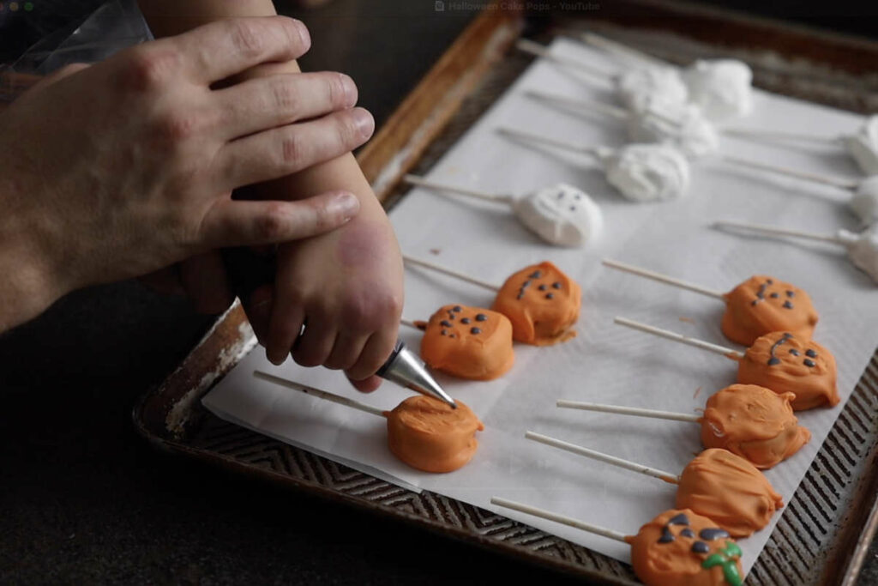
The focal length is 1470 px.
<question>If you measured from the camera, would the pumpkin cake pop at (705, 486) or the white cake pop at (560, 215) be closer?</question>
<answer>pumpkin cake pop</answer>
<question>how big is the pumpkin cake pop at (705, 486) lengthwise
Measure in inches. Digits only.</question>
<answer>4.4</answer>
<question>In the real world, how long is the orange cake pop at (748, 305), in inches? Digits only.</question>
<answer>4.2</answer>
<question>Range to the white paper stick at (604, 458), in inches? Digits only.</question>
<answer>25.5</answer>
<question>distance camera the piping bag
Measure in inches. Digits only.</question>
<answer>24.8</answer>
